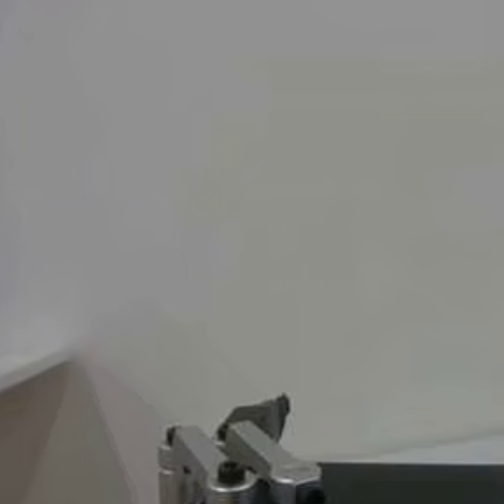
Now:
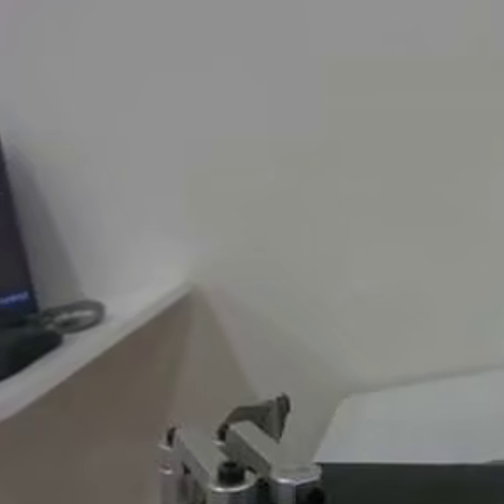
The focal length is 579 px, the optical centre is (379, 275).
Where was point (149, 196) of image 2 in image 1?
[37, 259]
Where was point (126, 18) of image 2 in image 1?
[40, 87]
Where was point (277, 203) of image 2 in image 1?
[170, 276]
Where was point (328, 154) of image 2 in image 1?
[225, 234]
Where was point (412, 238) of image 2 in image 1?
[300, 320]
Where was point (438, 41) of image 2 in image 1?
[337, 141]
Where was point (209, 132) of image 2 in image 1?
[109, 201]
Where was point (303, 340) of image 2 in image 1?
[182, 417]
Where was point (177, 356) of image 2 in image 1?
[42, 429]
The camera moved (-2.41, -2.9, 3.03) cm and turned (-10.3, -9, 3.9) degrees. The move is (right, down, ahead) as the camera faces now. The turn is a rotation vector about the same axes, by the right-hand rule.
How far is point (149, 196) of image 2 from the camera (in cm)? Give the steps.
Match in image 1: (37, 259)
Lens distortion: small
With the camera's turn undone = (37, 259) rotated by (10.3, 9, -3.9) degrees = (142, 178)
Disparity in y = 178 − 196 = -18 px
Pixels from centre = 178 − 275 = -97 px
Depth = (focal length × move down − pixels from centre × move ahead) / disparity = (579 × (-2.9) − (-97) × 3.03) / (-18) = (-1679.1 − (-293.91)) / (-18) = -1385.19 / (-18) = 77.0 cm
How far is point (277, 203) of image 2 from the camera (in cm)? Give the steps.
Match in image 1: (170, 276)
Lens distortion: small
With the camera's turn undone = (170, 276) rotated by (10.3, 9, -3.9) degrees = (263, 184)
Disparity in y = 184 − 203 = -19 px
Pixels from centre = 184 − 275 = -91 px
Depth = (focal length × move down − pixels from centre × move ahead) / disparity = (579 × (-2.9) − (-91) × 3.03) / (-19) = (-1679.1 − (-275.73)) / (-19) = -1403.37 / (-19) = 73.9 cm
